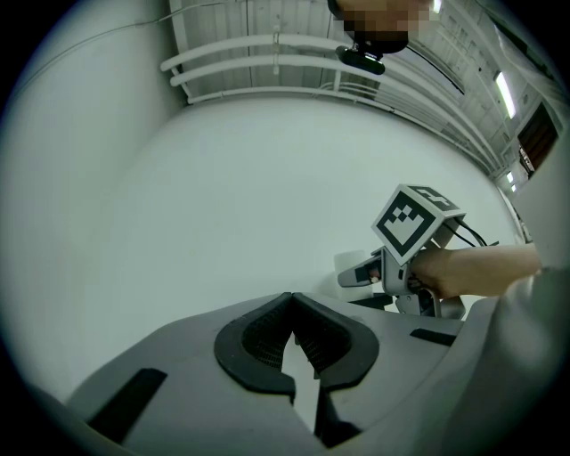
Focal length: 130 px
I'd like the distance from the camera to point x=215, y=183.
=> about 38 centimetres
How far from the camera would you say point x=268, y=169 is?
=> about 41 centimetres
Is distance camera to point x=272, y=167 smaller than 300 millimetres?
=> no
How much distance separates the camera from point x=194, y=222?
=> about 32 centimetres
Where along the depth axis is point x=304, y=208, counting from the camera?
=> about 35 centimetres
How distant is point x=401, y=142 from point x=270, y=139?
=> about 80 centimetres
